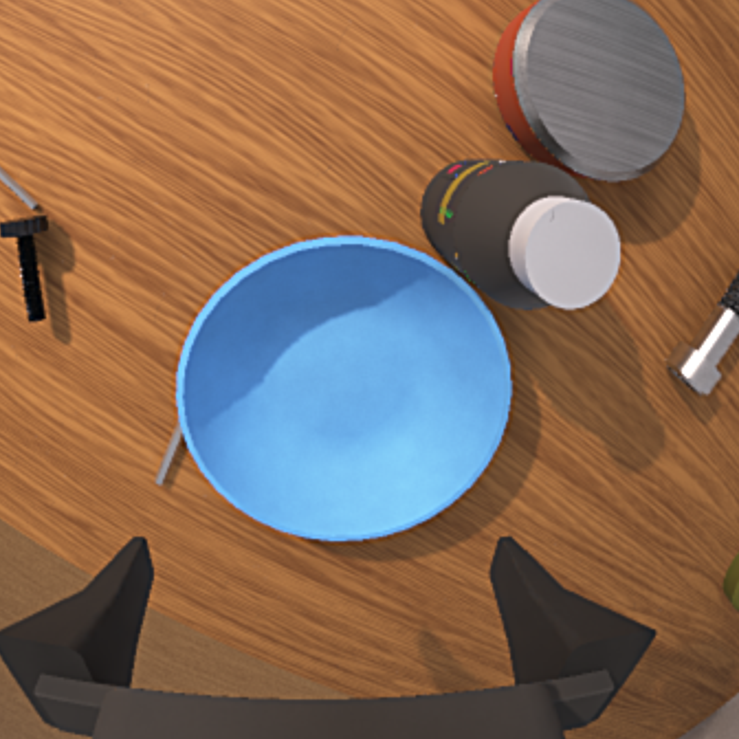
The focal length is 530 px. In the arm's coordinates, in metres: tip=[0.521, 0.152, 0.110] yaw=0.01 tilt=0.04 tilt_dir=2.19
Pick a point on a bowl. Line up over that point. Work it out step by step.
Bowl: at (344, 388)
Where the gripper would land: (323, 380)
Error right in the picture ≈ 0.010 m
Error up in the picture ≈ -0.004 m
Picture right, in the arm's axes = (cos(yaw), sin(yaw)) = (cos(0.01), sin(0.01)) = (1.000, 0.010)
Picture up, in the arm's axes = (-sin(yaw), cos(yaw)) = (-0.010, 1.000)
Move = error right × picture right + error up × picture up = 0.010 × (1.000, 0.010) + (-0.004) × (-0.010, 1.000) = (0.010, -0.004) m
New position = tip + move = (0.521, 0.152) + (0.010, -0.004) = (0.531, 0.148) m
Length of the move = √(0.010² + (-0.004)²) = 0.011 m
Lined up to begin with (within 0.02 m)? 0.011 < 0.02, so yes
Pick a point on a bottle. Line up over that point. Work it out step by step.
Bottle: at (522, 232)
Where the gripper would land: (323, 380)
Error right in the picture ≈ 0.052 m
Error up in the picture ≈ 0.084 m
Picture right, in the arm's axes = (cos(yaw), sin(yaw)) = (cos(0.01), sin(0.01)) = (1.000, 0.010)
Picture up, in the arm's axes = (-sin(yaw), cos(yaw)) = (-0.010, 1.000)
Move = error right × picture right + error up × picture up = 0.052 × (1.000, 0.010) + 0.084 × (-0.010, 1.000) = (0.051, 0.085) m
New position = tip + move = (0.521, 0.152) + (0.051, 0.085) = (0.572, 0.237) m
Length of the move = √(0.051² + 0.085²) = 0.099 m
Lined up to begin with (within 0.02 m)? 0.099 ≥ 0.02, so no
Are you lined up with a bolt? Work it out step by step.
Bolt: at (27, 260)
Where the gripper would land: (323, 380)
Error right in the picture ≈ -0.138 m
Error up in the picture ≈ 0.062 m
Picture right, in the arm's axes = (cos(yaw), sin(yaw)) = (cos(0.01), sin(0.01)) = (1.000, 0.010)
Picture up, in the arm's axes = (-sin(yaw), cos(yaw)) = (-0.010, 1.000)
Move = error right × picture right + error up × picture up = -0.138 × (1.000, 0.010) + 0.062 × (-0.010, 1.000) = (-0.139, 0.061) m
New position = tip + move = (0.521, 0.152) + (-0.139, 0.061) = (0.382, 0.213) m
Length of the move = √((-0.139)² + 0.061²) = 0.152 m
Lined up (within 0.02 m)? 0.152 ≥ 0.02, so no
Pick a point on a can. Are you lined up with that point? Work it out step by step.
Can: at (590, 84)
Where the gripper would land: (323, 380)
Error right in the picture ≈ 0.103 m
Error up in the picture ≈ 0.141 m
Picture right, in the arm's axes = (cos(yaw), sin(yaw)) = (cos(0.01), sin(0.01)) = (1.000, 0.010)
Picture up, in the arm's axes = (-sin(yaw), cos(yaw)) = (-0.010, 1.000)
Move = error right × picture right + error up × picture up = 0.103 × (1.000, 0.010) + 0.141 × (-0.010, 1.000) = (0.102, 0.142) m
New position = tip + move = (0.521, 0.152) + (0.102, 0.142) = (0.623, 0.294) m
Length of the move = √(0.102² + 0.142²) = 0.175 m
Lined up (within 0.02 m)? 0.175 ≥ 0.02, so no
